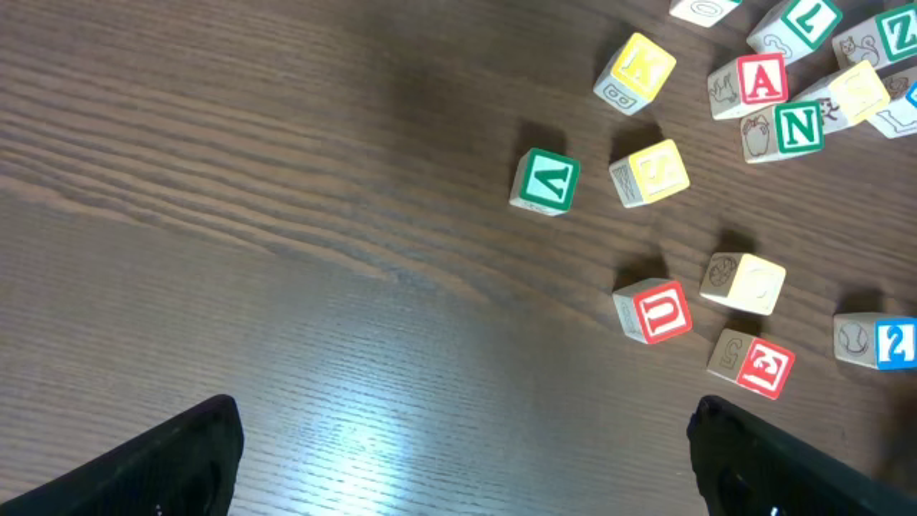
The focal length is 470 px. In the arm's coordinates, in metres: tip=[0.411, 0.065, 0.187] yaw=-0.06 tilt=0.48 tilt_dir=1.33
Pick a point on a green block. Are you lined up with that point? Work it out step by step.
Green block: at (545, 182)
Going straight down, the gripper lands at: (430, 319)
Offset right in the picture ≈ 0.062 m
Offset up in the picture ≈ 0.080 m
Picture right, in the arm's axes = (cos(yaw), sin(yaw)) = (cos(-0.06), sin(-0.06)) = (0.998, -0.060)
Picture up, in the arm's axes = (-sin(yaw), cos(yaw)) = (0.060, 0.998)
Move = offset right · picture right + offset up · picture up = 0.062 · (0.998, -0.060) + 0.080 · (0.060, 0.998) = (0.067, 0.076) m
New position = tip + move = (0.411, 0.065) + (0.067, 0.076) = (0.478, 0.141) m
Distance to move = √(0.067² + 0.076²) = 0.101 m
Lined up (within 0.02 m)? 0.101 ≥ 0.02, so no
